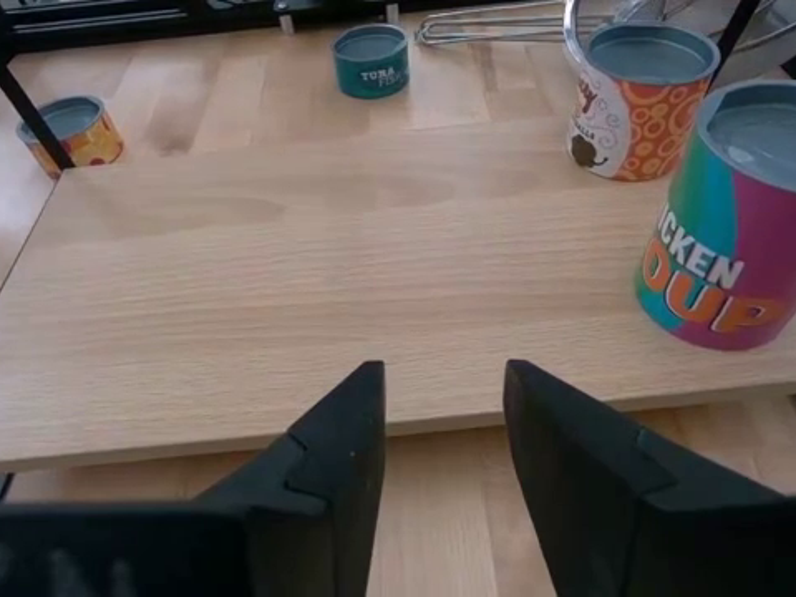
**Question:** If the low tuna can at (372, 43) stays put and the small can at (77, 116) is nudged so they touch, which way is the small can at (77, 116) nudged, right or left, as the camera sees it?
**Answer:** right

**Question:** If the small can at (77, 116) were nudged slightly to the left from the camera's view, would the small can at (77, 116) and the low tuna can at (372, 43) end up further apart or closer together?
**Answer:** further apart

